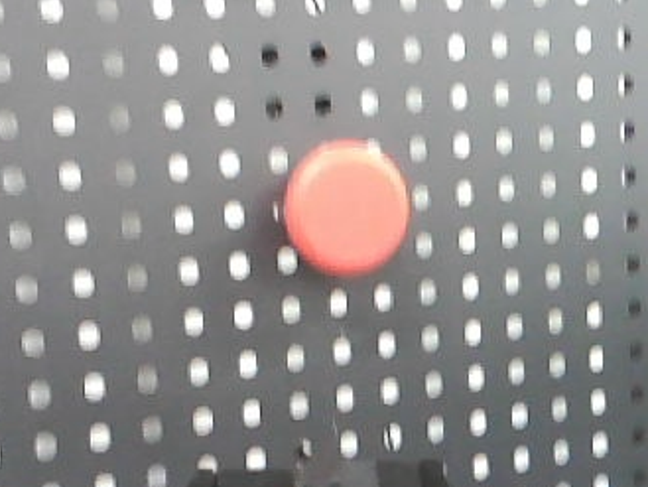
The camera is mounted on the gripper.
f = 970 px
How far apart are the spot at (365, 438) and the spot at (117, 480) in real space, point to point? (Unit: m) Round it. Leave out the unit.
0.08

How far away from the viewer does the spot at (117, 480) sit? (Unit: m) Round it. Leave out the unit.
0.29

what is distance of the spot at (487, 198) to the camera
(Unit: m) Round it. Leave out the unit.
0.32

